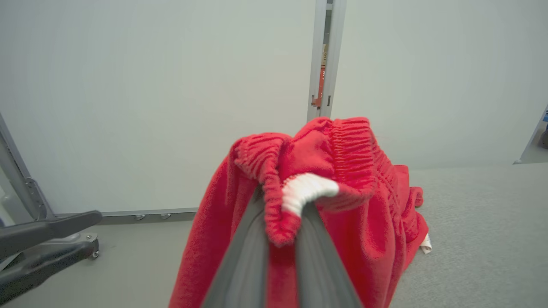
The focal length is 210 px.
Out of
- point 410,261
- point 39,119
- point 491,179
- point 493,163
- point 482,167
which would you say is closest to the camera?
point 410,261

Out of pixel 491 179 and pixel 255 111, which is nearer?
pixel 491 179

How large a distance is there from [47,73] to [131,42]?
25.9 centimetres

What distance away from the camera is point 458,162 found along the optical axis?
0.84 m

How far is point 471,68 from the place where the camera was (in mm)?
674

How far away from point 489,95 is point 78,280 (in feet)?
4.91

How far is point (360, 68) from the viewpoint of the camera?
65.2 centimetres

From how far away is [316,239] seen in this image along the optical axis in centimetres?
6.6

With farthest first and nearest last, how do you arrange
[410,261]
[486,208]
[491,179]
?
1. [491,179]
2. [486,208]
3. [410,261]

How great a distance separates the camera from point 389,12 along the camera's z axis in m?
0.59

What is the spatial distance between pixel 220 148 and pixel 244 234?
0.67 meters

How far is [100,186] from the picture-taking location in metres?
0.72

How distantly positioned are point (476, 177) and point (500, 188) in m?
0.05

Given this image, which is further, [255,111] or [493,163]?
[493,163]

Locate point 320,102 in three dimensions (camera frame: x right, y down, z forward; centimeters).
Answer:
(15.4, -17.0, 69.3)

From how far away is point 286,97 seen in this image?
2.193 feet

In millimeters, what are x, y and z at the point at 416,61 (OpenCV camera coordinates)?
(456, -293, 654)

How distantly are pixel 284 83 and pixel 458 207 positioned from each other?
51.9cm

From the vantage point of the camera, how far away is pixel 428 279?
0.840ft

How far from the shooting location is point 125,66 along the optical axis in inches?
22.49

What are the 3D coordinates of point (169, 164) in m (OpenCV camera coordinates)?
(-0.353, 0.036, 0.712)

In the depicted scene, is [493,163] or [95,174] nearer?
[95,174]

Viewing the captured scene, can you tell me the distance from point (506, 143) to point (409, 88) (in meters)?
0.55
